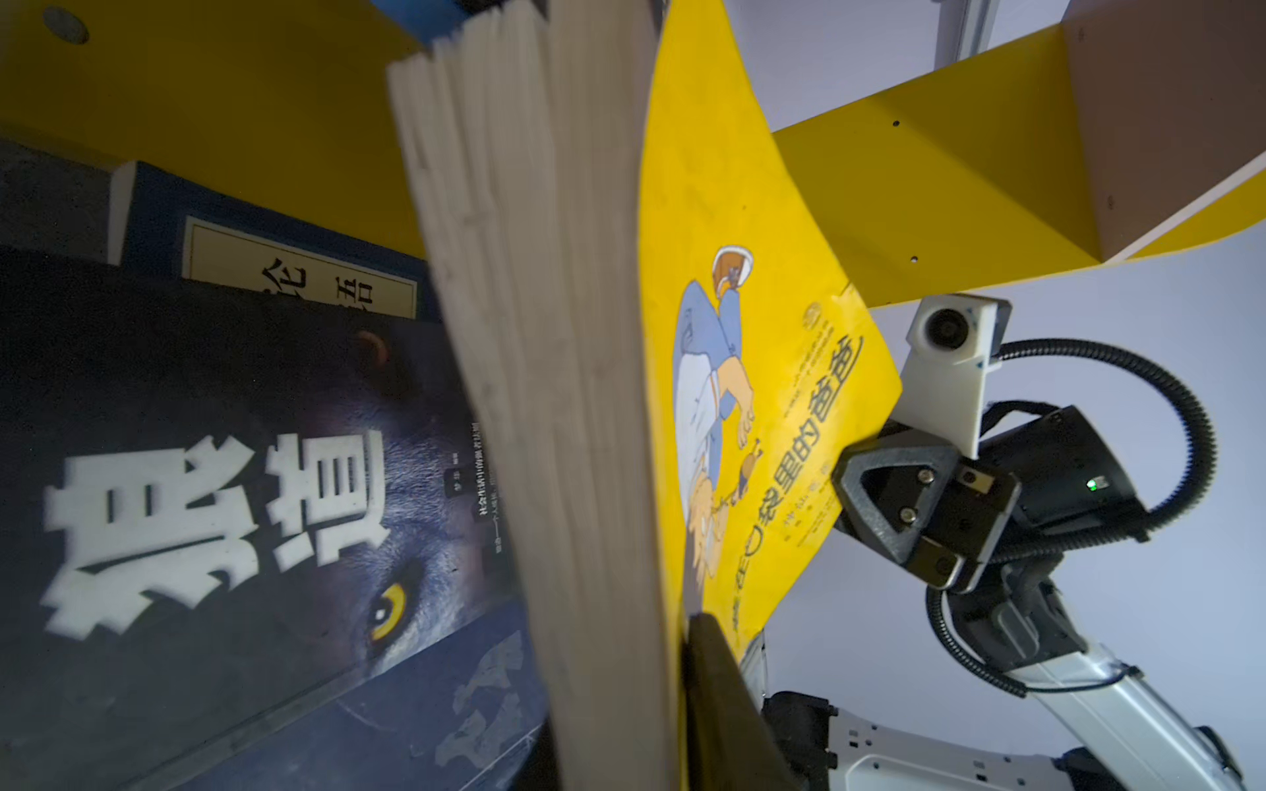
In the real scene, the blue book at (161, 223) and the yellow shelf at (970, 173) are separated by 0.545 m, point to point.
